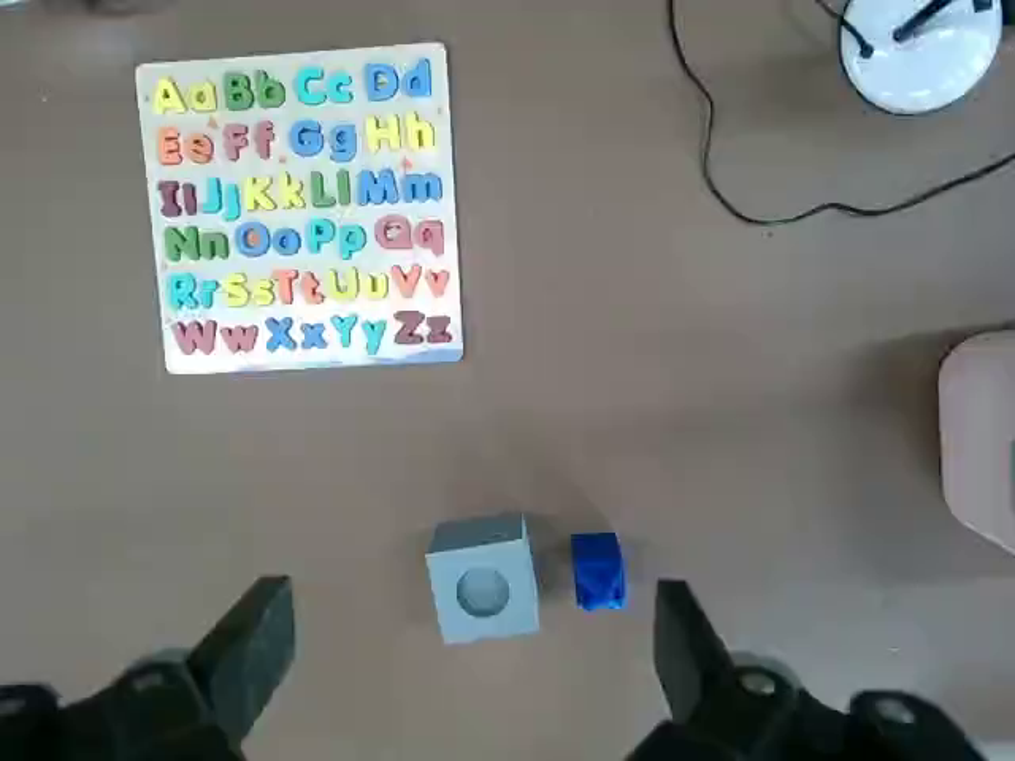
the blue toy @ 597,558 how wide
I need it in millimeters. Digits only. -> 43
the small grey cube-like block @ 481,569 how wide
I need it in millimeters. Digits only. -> 95
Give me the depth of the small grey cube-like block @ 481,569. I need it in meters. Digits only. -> 0.573
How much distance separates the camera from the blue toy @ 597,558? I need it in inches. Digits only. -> 22.6
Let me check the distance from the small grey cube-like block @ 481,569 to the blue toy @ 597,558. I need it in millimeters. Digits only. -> 108
